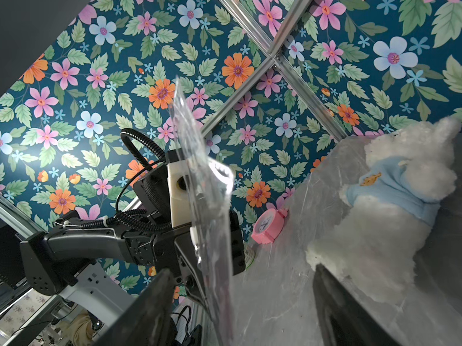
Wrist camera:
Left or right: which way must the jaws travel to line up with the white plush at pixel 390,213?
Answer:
right
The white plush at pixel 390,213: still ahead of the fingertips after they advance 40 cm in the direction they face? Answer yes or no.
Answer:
no
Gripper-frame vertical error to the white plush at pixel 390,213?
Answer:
down 9.2 cm
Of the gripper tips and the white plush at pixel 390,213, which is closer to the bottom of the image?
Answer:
the gripper tips
